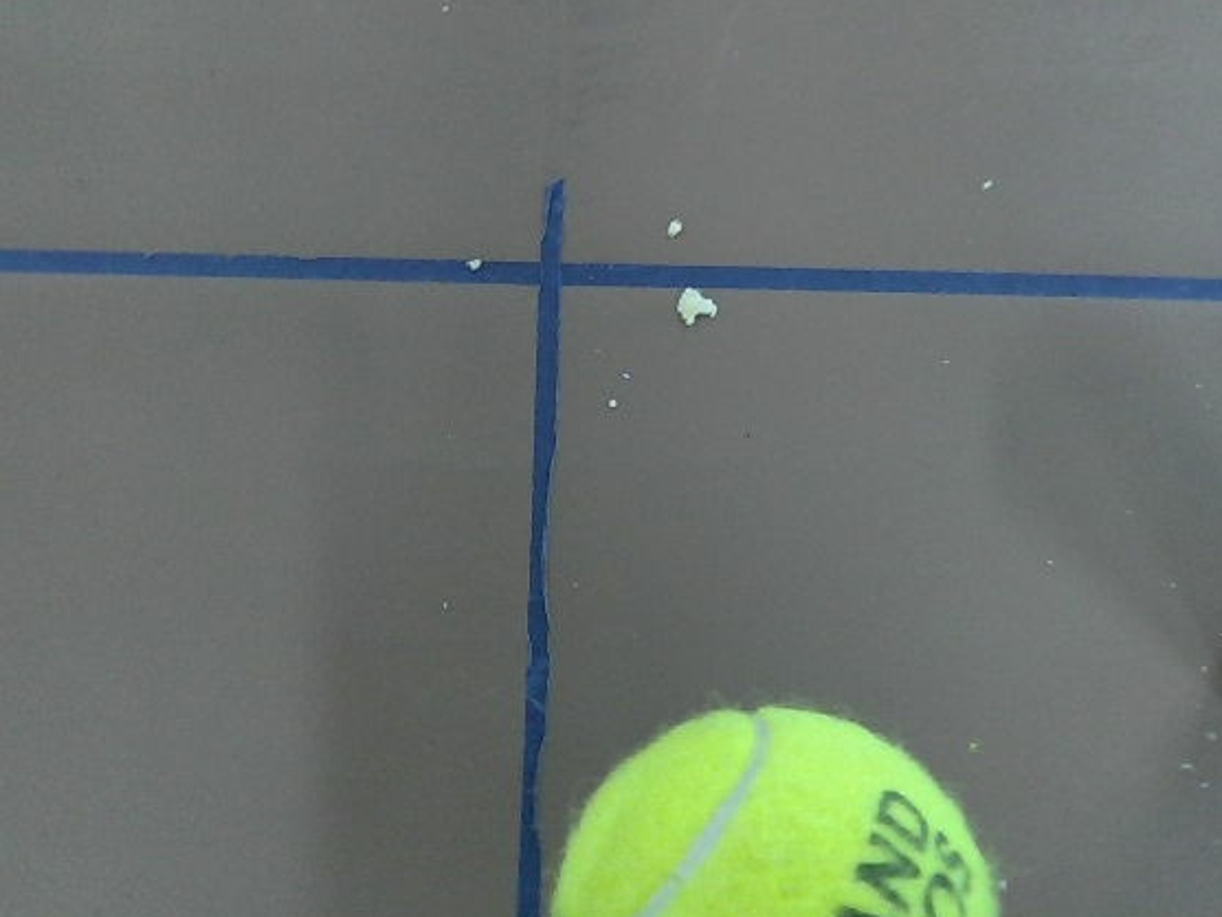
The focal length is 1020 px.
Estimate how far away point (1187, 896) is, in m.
0.397
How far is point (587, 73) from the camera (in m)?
0.396
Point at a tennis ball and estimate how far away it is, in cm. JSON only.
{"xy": [770, 827], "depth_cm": 13.4}
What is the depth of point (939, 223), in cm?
40.2
